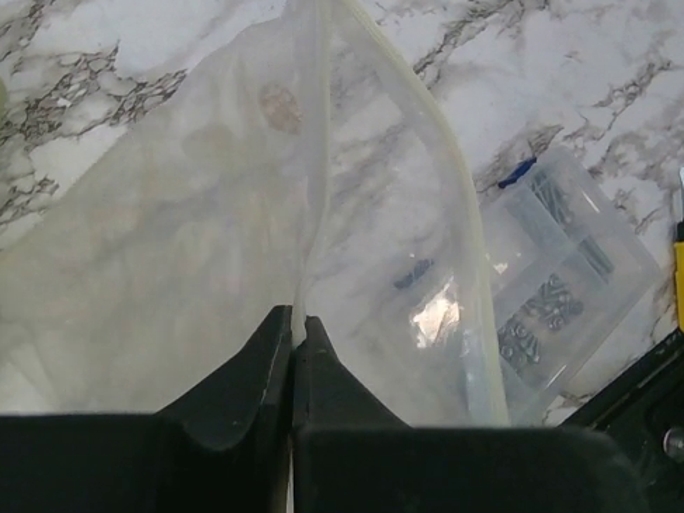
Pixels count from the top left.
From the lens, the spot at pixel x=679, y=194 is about fifty-one centimetres away.
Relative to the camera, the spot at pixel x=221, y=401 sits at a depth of nine centimetres.
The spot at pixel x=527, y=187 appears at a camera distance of forty-two centimetres.
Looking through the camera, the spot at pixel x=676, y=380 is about forty-nine centimetres away.
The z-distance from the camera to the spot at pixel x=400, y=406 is forty-one centimetres.
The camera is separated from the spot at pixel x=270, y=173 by forty centimetres.
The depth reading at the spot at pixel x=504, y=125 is forty-six centimetres.
